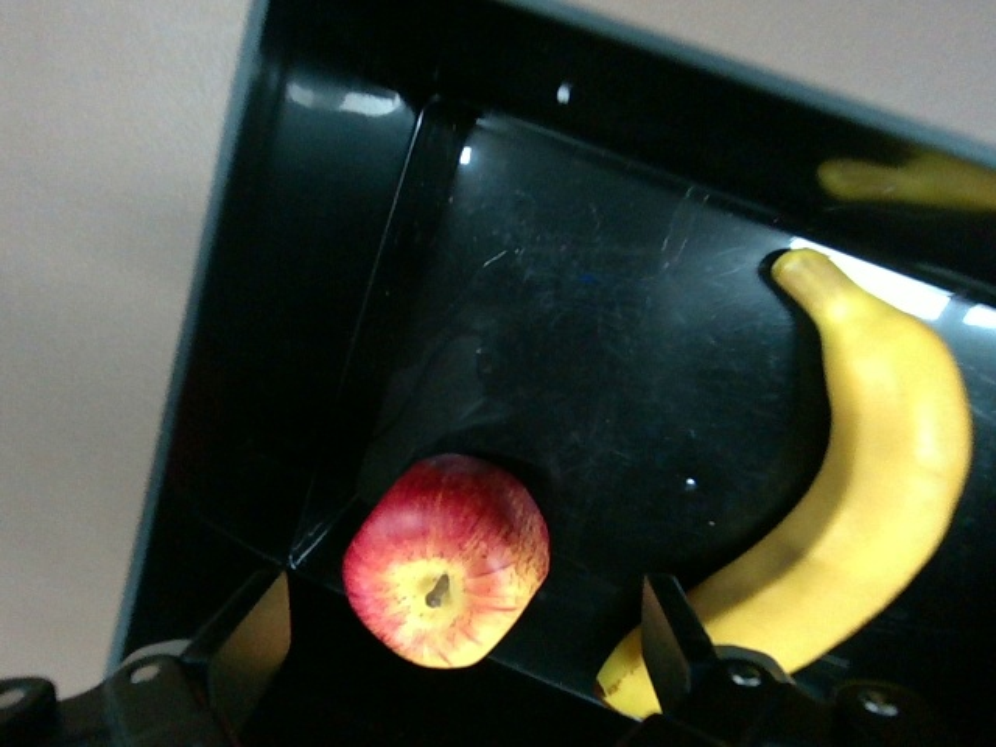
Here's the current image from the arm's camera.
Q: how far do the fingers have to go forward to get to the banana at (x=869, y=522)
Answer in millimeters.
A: 31mm
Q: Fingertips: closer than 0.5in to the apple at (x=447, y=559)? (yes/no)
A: no
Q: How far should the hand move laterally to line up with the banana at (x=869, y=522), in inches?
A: right: 5.1in
